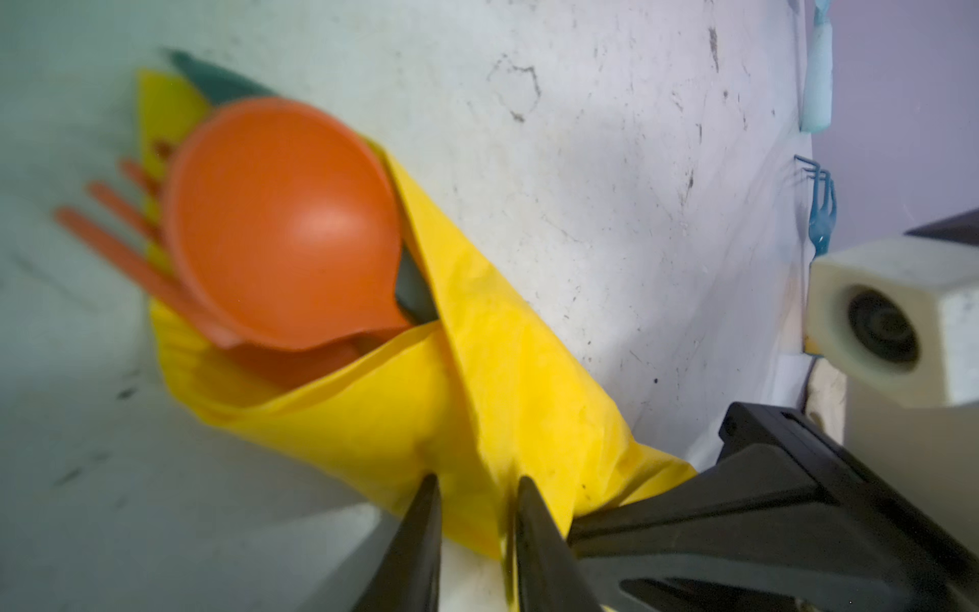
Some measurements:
Q: left or right for the orange fork tines located at (117, 212)
A: left
Q: Left or right of the gripper: the orange spoon bowl located at (280, 223)?
A: left
Q: The orange fork tines located at (117, 212) relative to the end effector axis, up/down, as seen from the wrist camera? I need it in centimeters. No need to be exact.
A: 7 cm up
